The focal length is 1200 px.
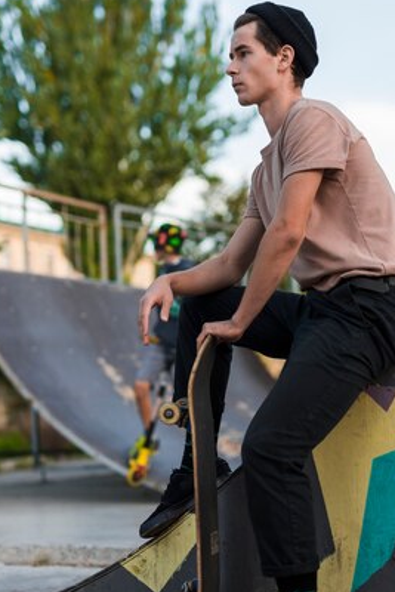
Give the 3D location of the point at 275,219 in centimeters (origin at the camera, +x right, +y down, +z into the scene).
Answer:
(23, -23, 358)

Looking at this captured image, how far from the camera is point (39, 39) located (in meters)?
33.1

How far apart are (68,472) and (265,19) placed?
404 inches

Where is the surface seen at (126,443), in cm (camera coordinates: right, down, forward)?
(-56, 115, 936)

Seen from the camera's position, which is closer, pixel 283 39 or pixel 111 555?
pixel 283 39

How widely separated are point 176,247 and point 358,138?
532 centimetres

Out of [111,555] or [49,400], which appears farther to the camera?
[49,400]

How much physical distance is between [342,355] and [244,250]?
658 millimetres

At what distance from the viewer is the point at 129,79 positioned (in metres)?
32.5

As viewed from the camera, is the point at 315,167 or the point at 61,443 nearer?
the point at 315,167

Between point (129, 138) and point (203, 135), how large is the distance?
2166mm

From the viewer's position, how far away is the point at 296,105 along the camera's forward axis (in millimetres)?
3681

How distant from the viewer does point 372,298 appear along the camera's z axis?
11.8ft

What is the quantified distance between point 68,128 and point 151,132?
7.59 ft

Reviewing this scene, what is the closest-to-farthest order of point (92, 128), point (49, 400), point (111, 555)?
1. point (111, 555)
2. point (49, 400)
3. point (92, 128)

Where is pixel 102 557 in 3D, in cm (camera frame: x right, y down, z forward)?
(-49, 136, 620)

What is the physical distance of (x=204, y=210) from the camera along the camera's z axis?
3183cm

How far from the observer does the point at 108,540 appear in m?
6.55

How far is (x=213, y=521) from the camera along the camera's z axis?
3609 millimetres

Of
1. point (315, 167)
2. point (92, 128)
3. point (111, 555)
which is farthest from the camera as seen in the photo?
point (92, 128)

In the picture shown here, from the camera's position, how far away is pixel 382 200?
3.68m

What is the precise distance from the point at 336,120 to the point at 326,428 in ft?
3.07

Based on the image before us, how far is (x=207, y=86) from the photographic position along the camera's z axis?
33.2 m
